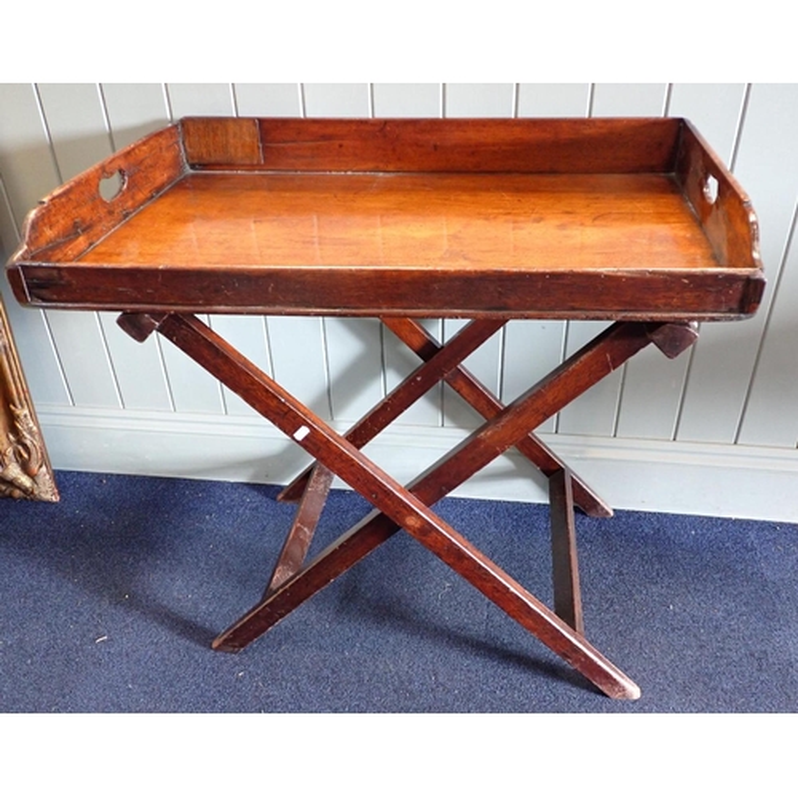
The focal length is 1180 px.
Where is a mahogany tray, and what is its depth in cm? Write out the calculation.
Location: (404, 221)
Opposite edges: (27, 227), (755, 221)
Size in pixels = √((755 - 27)² + (227 - 221)²) = 728 px
Real size ≈ 76.1 cm
Depth = focal length × real size / size in pixels = 1180 × 76.1 / 728 = 123.3 cm
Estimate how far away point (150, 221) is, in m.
1.27
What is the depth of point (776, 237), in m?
1.43
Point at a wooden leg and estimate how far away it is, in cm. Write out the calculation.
Location: (492, 409)
Opposite edges: (383, 319), (607, 517)
Size in pixels = √((607 - 383)² + (517 - 319)²) = 299 px
Real size ≈ 39.0 cm
Depth = focal length × real size / size in pixels = 1180 × 39.0 / 299 = 153.9 cm
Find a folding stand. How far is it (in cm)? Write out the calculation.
Location: (431, 482)
Opposite edges: (120, 324), (604, 511)
Size in pixels = √((604 - 120)² + (511 - 324)²) = 519 px
Real size ≈ 57.4 cm
Depth = focal length × real size / size in pixels = 1180 × 57.4 / 519 = 130.5 cm
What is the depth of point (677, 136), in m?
1.33
